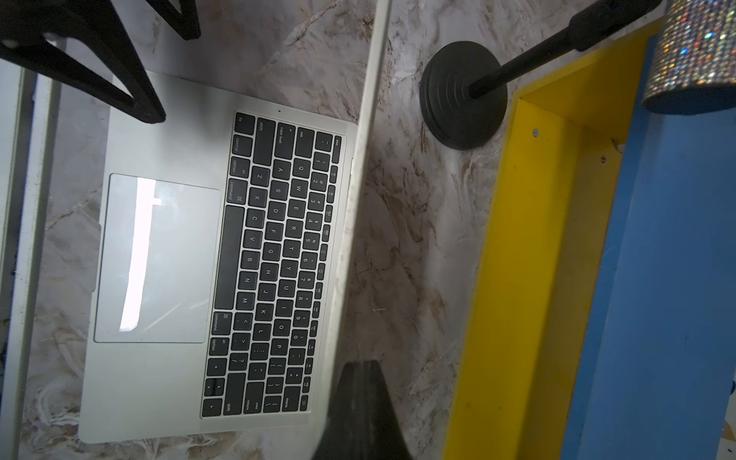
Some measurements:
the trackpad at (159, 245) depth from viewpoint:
23.5 cm.
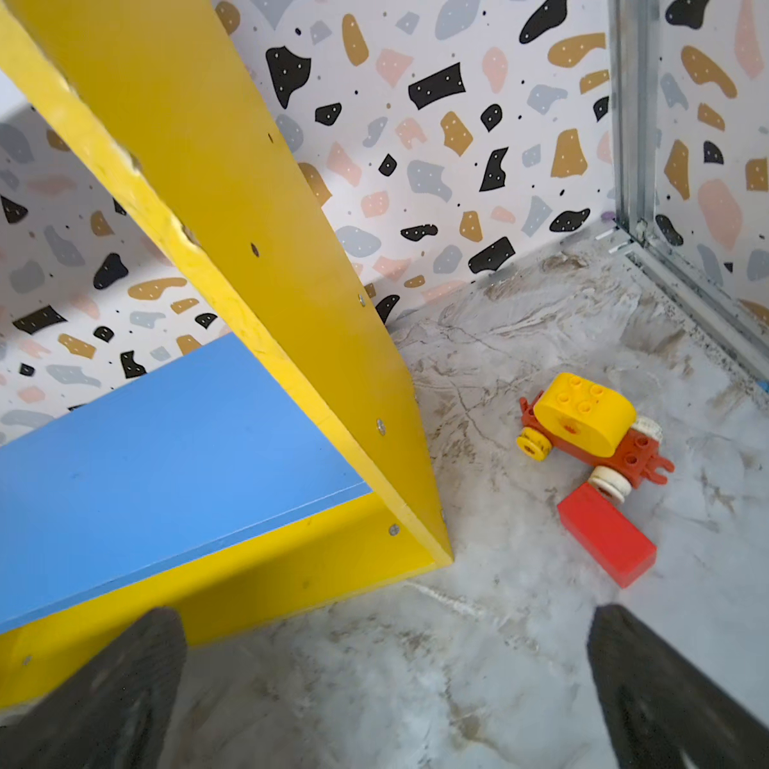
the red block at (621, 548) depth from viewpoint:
27.8 cm.
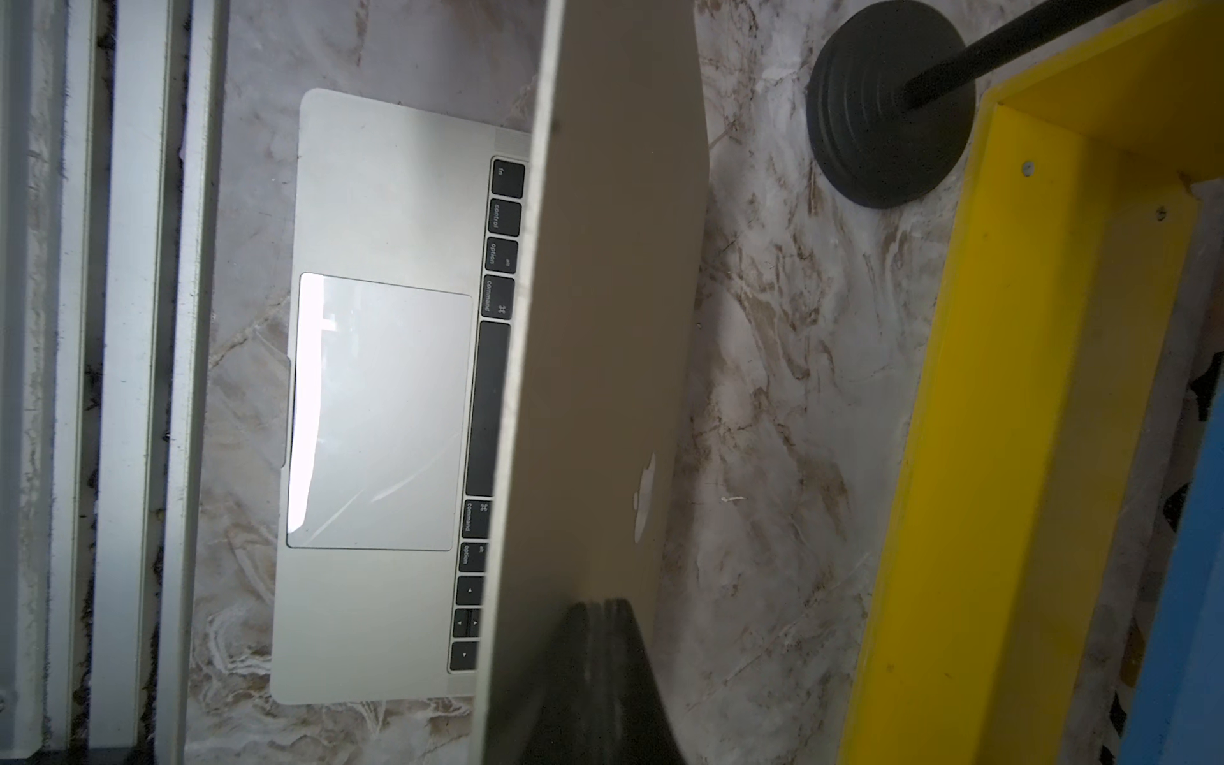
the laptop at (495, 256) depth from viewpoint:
24.0 cm.
